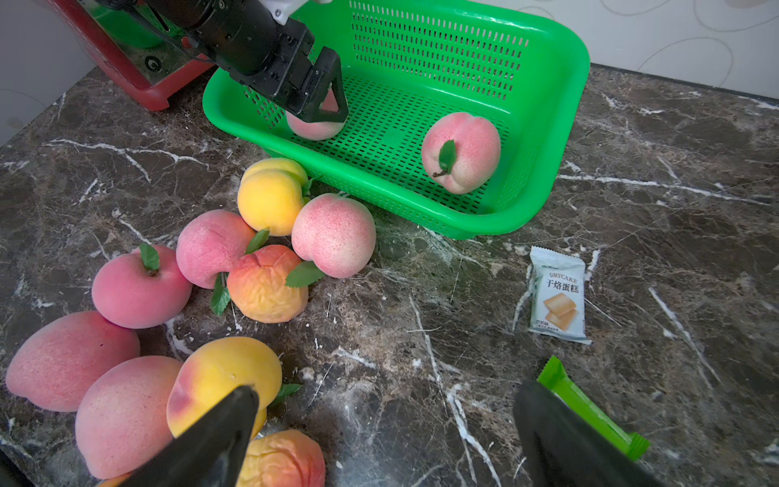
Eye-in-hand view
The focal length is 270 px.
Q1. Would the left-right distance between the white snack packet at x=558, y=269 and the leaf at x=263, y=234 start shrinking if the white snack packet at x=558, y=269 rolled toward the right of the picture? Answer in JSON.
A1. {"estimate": "no"}

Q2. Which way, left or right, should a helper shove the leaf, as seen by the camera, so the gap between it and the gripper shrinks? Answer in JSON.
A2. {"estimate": "right"}

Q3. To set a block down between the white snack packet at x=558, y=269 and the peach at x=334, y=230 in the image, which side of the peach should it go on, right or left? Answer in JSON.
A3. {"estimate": "right"}

